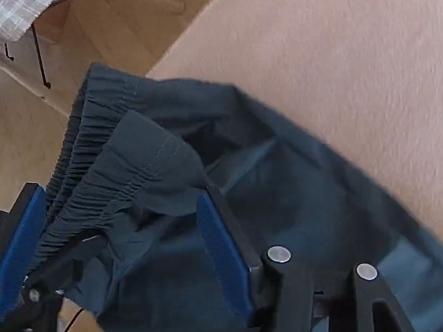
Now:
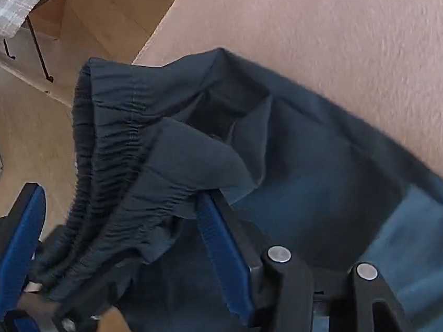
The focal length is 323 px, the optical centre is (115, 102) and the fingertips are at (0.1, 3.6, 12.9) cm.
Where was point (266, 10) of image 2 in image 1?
[280, 49]
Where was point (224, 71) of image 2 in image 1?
[233, 108]
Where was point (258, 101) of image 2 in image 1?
[262, 140]
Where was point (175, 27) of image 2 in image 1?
[186, 53]
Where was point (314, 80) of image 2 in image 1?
[319, 126]
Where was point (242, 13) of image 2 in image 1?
[255, 49]
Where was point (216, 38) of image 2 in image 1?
[227, 71]
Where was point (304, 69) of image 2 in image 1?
[310, 114]
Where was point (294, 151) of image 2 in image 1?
[293, 196]
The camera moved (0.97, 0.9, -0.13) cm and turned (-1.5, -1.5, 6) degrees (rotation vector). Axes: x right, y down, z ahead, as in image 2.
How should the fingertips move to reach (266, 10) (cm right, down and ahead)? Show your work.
In image 1: (280, 49)
Lens distortion: significant, but it mostly cancels in the depth
With the camera's turn undone = (280, 49) rotated by (1.5, 1.5, -6) degrees = (285, 22)
Shift in x = 285 - 266 = 19 px
Pixels from centre = 285 - 115 = 170 px
Depth = (focal length × move right - pixels from centre × move ahead) / shift = (323 × 0.97 - 170 × (-0.13)) / 19 = (313.31 - (-22.1)) / 19 = 335.41 / 19 = 17.7 cm
Right of the camera ≈ 9.3 cm
Down from the camera ≈ -5.7 cm
Offset = (right, down, depth) - fingertips = (9.3, -5.7, 17.7) - (0.1, 3.6, 12.9) = (9.2, -9.3, 4.8) cm
Between the fingers? no
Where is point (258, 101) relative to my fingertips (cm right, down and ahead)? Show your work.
In image 1: (262, 140)
Lens distortion: too large to triangulate
Depth by eye ≈ 15.1 cm
Right of the camera ≈ 7.2 cm
Down from the camera ≈ -0.1 cm
Offset = (right, down, depth) - fingertips = (7.2, -0.1, 15.1) - (0.1, 3.6, 12.9) = (7.1, -3.7, 2.2) cm
Between the fingers? no
